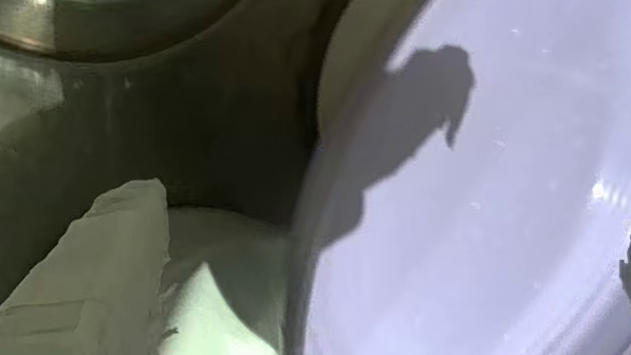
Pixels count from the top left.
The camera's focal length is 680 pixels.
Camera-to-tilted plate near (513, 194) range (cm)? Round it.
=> 24 cm
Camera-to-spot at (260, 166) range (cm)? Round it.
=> 22 cm
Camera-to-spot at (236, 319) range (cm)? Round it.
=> 22 cm
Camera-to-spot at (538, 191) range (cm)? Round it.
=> 24 cm
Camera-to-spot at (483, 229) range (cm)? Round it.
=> 24 cm
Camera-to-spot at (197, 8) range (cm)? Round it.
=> 19 cm
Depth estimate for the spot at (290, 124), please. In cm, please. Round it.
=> 22 cm
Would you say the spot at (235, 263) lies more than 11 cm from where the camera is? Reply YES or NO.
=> YES
